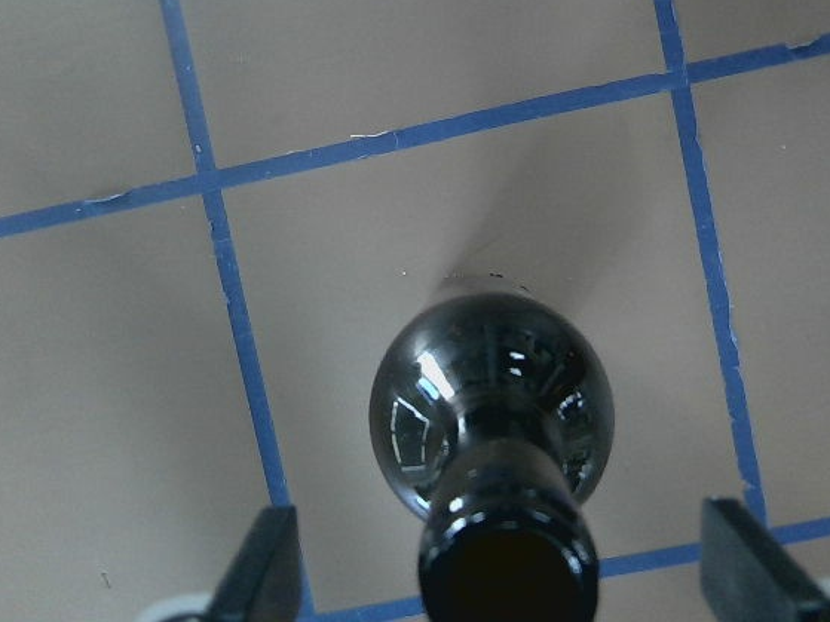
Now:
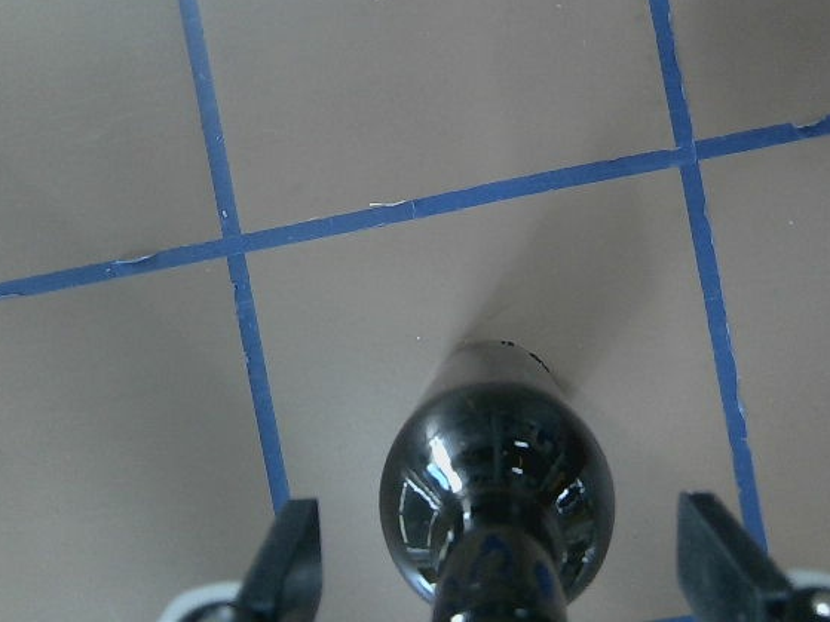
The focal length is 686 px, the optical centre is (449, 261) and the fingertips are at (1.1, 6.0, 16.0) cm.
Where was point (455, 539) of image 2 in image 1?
[450, 452]
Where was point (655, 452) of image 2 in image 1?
[647, 382]
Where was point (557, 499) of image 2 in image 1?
[558, 406]
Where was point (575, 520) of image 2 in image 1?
[573, 433]
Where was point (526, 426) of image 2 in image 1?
[521, 336]
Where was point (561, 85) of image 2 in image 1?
[548, 7]
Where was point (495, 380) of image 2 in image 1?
[485, 292]
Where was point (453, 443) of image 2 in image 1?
[443, 354]
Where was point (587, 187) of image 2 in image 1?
[575, 114]
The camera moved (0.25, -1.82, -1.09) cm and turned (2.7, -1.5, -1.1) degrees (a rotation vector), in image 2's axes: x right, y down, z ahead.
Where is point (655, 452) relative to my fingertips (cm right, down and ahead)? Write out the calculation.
Match in image 1: (647, 382)
Lens distortion: small
Corrected for the turn = (647, 382) rotated by (-2.7, 1.5, 1.1) degrees = (666, 421)
Parallax in y = 421 - 452 = -31 px
Pixels from centre = 421 - 261 = 160 px
Depth = (focal length * move down - pixels from centre * move ahead) / parallax = (686 * (-1.82) - 160 * (-1.09)) / (-31) = (-1248.52 - (-174.4)) / (-31) = -1074.12 / (-31) = 34.6 cm
Right of the camera = (x - centre x) * depth / focal length = (655 - 449) * 34.6 / 686 = 10.4 cm
Down from the camera = (y - centre y) * depth / focal length = (452 - 261) * 34.6 / 686 = 9.6 cm
Offset = (right, down, depth) - fingertips = (10.4, 9.6, 34.6) - (1.1, 6.0, 16.0) = (9.3, 3.6, 18.6) cm
Between the fingers? no
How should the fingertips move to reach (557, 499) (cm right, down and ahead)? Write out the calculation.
Match in image 1: (558, 406)
Lens distortion: small
Corrected for the turn = (558, 406) rotated by (-2.7, 1.5, 1.1) degrees = (575, 443)
Parallax in y = 443 - 499 = -56 px
Pixels from centre = 443 - 261 = 182 px
Depth = (focal length * move down - pixels from centre * move ahead) / parallax = (686 * (-1.82) - 182 * (-1.09)) / (-56) = (-1248.52 - (-198.38)) / (-56) = -1050.14 / (-56) = 18.8 cm
Right of the camera = (x - centre x) * depth / focal length = (557 - 449) * 18.8 / 686 = 3.0 cm
Down from the camera = (y - centre y) * depth / focal length = (499 - 261) * 18.8 / 686 = 6.5 cm
Offset = (right, down, depth) - fingertips = (3.0, 6.5, 18.8) - (1.1, 6.0, 16.0) = (1.9, 0.5, 2.8) cm
Between the fingers? no
